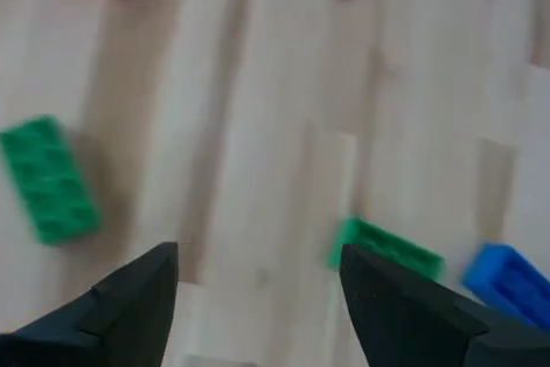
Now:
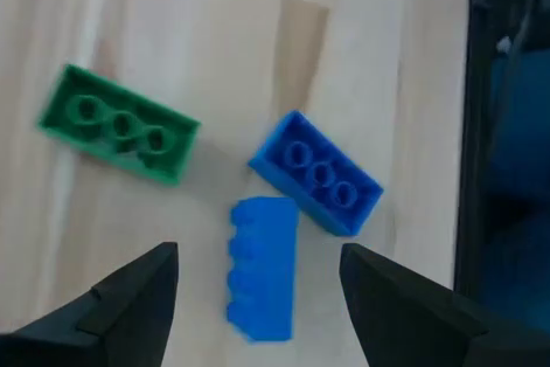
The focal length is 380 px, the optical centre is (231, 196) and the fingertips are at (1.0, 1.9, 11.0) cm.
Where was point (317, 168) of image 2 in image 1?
[525, 291]
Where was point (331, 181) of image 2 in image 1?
[536, 300]
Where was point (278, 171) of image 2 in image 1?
[498, 294]
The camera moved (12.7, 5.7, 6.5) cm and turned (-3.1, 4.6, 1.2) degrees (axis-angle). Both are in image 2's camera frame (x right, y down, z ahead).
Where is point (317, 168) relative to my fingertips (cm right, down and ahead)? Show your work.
In image 1: (525, 291)
Lens distortion: small
Without the rotation = (525, 291) rotated by (3.1, -4.6, -1.2) degrees = (478, 259)
Shift in x = 478 − 317 = 161 px
Pixels from centre = 478 − 231 = 247 px
Depth = (focal length × move right − pixels from centre × move ahead) ÷ shift = (380 × 12.7 − 247 × 6.5) ÷ 161 = (4826 − 1605.5) ÷ 161 = 3220.5 ÷ 161 = 20.0 cm
Right of the camera = (x − centre x) × depth ÷ focal length = (317 − 231) × 20.0 ÷ 380 = 4.5 cm
Down from the camera = (y − centre y) × depth ÷ focal length = (168 − 196) × 20.0 ÷ 380 = -1.5 cm
From the fingertips = (right, down, depth) − fingertips = (4.5, -1.5, 20.0) − (1.0, 1.9, 11.0) = (3.5, -3.4, 9.0) cm
Between the fingers? no
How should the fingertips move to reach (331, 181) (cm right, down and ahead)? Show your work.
In image 1: (536, 300)
Lens distortion: small
Without the rotation = (536, 300) rotated by (3.1, -4.6, -1.2) degrees = (487, 267)
Shift in x = 487 − 331 = 156 px
Pixels from centre = 487 − 231 = 256 px
Depth = (focal length × move right − pixels from centre × move ahead) ÷ shift = (380 × 12.7 − 256 × 6.5) ÷ 156 = (4826 − 1664) ÷ 156 = 3162 ÷ 156 = 20.3 cm
Right of the camera = (x − centre x) × depth ÷ focal length = (331 − 231) × 20.3 ÷ 380 = 5.3 cm
Down from the camera = (y − centre y) × depth ÷ focal length = (181 − 196) × 20.3 ÷ 380 = -0.8 cm
From the fingertips = (right, down, depth) − fingertips = (5.3, -0.8, 20.3) − (1.0, 1.9, 11.0) = (4.3, -2.7, 9.3) cm
Between the fingers? no
